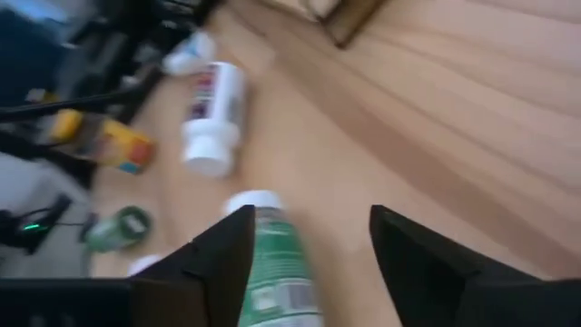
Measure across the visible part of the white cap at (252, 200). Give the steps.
Real size ~ 4.5 cm
Edge pixels: (225, 203), (279, 198)
Size in pixels = sqrt((279 - 225)**2 + (203 - 198)**2) = 54 px
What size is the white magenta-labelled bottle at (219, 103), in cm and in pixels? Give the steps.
Real size ~ 13.6 cm
Edge pixels: (200, 173), (231, 63)
Size in pixels = sqrt((231 - 200)**2 + (173 - 63)**2) = 114 px
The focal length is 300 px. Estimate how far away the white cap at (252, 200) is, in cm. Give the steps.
Depth = focal length * real size / size in pixels = 300 * 4.5 / 54 = 25.0 cm
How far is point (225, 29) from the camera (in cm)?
53.9
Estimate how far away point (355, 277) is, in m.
0.209
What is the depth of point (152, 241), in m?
0.404
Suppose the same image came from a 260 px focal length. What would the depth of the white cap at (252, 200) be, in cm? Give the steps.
Depth = focal length * real size / size in pixels = 260 * 4.5 / 54 = 21.7 cm
